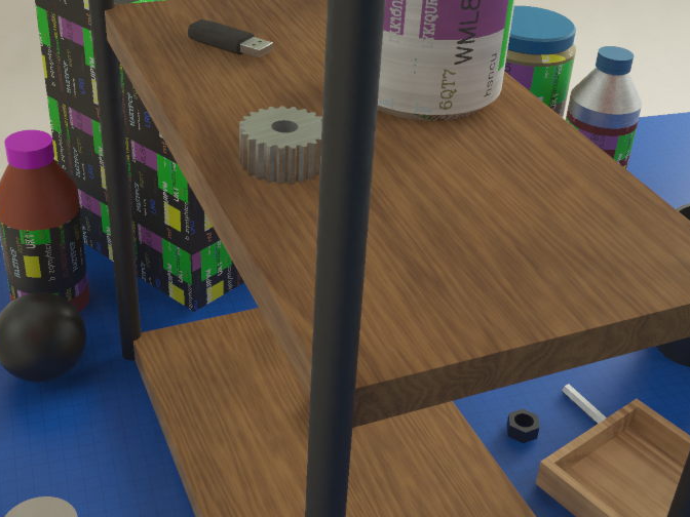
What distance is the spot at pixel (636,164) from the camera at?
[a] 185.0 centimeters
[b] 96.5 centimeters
[b]
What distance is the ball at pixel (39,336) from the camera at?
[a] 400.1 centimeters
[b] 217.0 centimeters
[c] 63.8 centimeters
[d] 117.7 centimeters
[c]
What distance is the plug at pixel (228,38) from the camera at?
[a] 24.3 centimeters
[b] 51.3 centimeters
[b]
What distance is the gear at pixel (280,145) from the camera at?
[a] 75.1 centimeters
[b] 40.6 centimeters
[b]
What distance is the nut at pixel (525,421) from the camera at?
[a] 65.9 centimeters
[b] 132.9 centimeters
[a]
